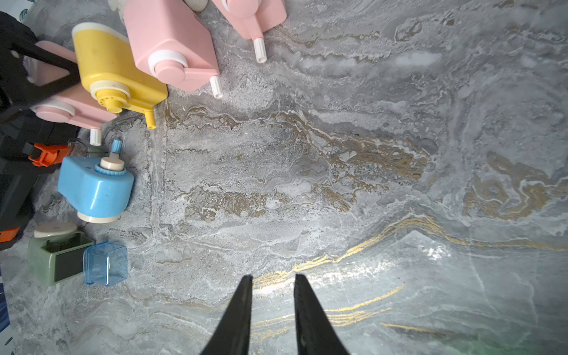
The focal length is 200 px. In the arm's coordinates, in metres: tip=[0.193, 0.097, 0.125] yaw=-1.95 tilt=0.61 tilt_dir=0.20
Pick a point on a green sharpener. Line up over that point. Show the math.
Green sharpener: pixel (52, 261)
Going straight down, the gripper lands at: (318, 230)
Gap right in the image ≈ -0.376 m
Gap up in the image ≈ -0.065 m
Image right, in the arm's axes = (cos(yaw), sin(yaw)) = (cos(-1.95), sin(-1.95)) = (-0.370, -0.929)
Image up, in the arm's axes = (-sin(yaw), cos(yaw)) = (0.929, -0.370)
Move = gap right × image right + gap up × image up = -0.376 × (-0.370, -0.929) + (-0.065) × (0.929, -0.370) = (0.079, 0.373) m
Target = tip + move = (0.193, 0.097) + (0.079, 0.373) = (0.272, 0.470) m
Distance to move = √(0.079² + 0.373²) = 0.381 m
Lined up before moving (within 0.02 m)? 0.381 ≥ 0.02, so no
